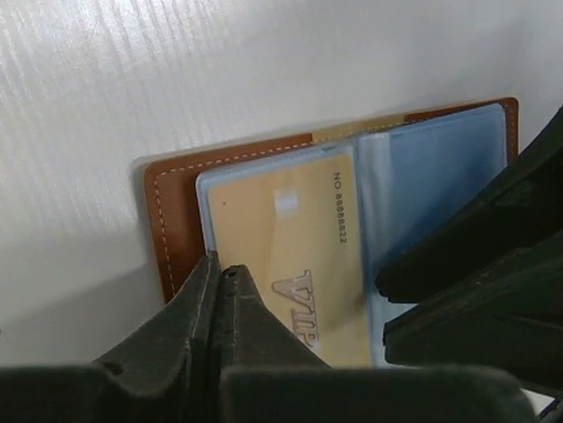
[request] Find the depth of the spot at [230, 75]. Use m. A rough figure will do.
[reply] 0.16 m
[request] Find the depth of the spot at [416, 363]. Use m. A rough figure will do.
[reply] 0.16 m
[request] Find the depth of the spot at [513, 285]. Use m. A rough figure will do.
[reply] 0.14 m
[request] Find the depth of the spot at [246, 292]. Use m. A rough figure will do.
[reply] 0.12 m
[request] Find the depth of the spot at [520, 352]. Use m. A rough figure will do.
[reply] 0.15 m
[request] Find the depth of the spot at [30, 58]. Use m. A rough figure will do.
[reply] 0.13 m
